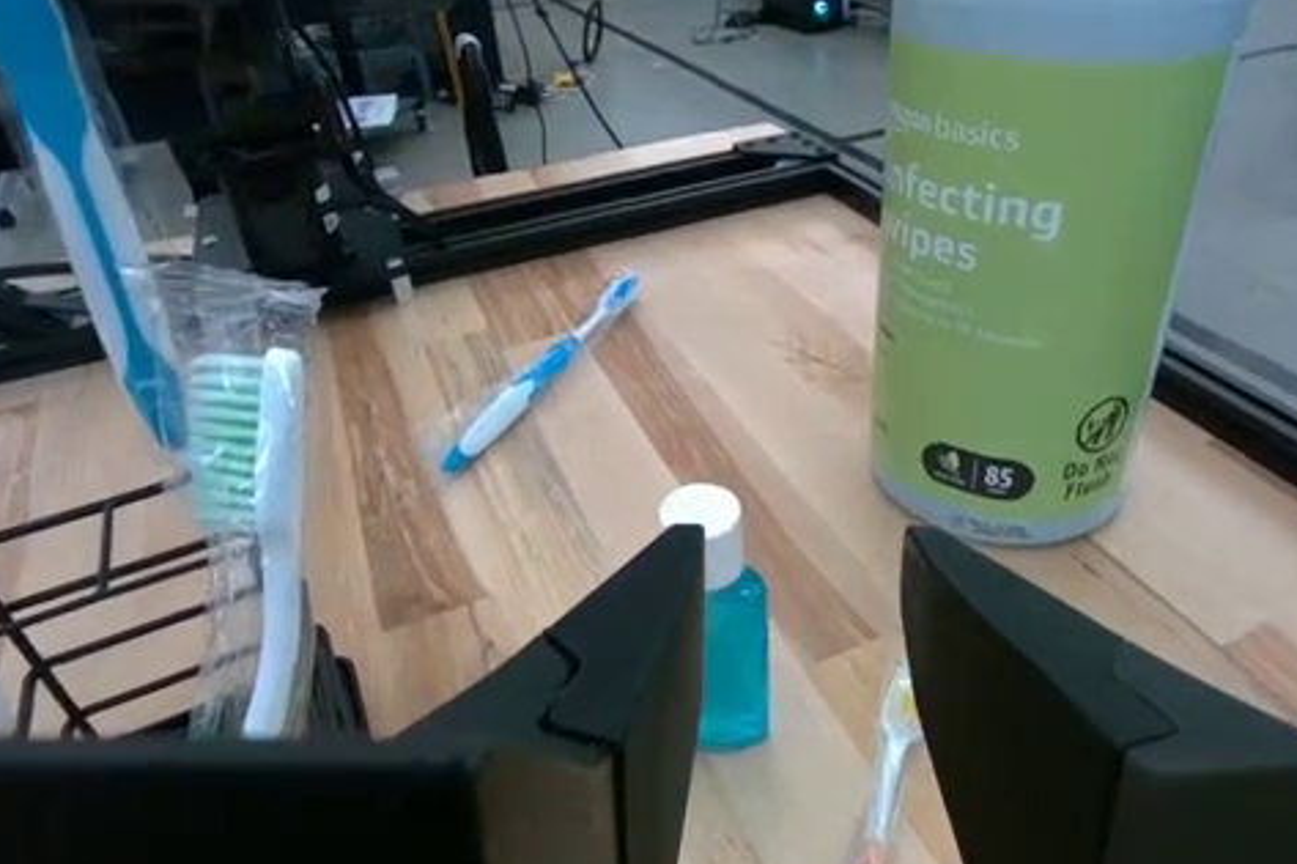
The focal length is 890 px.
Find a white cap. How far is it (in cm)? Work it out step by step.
Location: (714, 500)
Opposite edges: (680, 485), (742, 570)
Span in the image = sqrt((742 - 680)^2 + (570 - 485)^2) = 105 px
True span: about 2.8 cm
Distance = focal length * true span / span in the image = 890 * 2.8 / 105 = 23.7 cm
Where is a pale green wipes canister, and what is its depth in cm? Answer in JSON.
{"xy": [1068, 9], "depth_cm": 23.9}
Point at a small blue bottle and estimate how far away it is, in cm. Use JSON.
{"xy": [728, 730], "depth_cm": 27.6}
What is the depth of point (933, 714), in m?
0.091
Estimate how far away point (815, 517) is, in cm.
37.1
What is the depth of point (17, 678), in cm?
31.9
